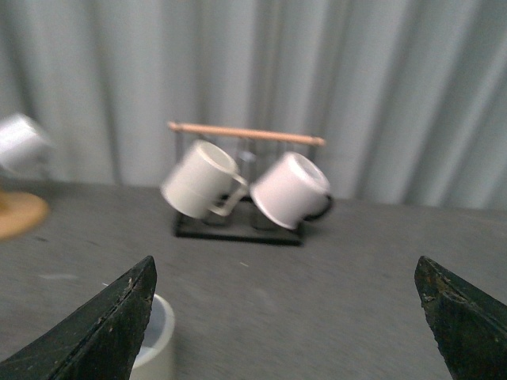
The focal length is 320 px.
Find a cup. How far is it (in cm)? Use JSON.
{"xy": [291, 194], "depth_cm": 46.1}
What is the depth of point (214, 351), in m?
0.37
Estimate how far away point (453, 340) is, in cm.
8.2
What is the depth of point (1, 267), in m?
0.44
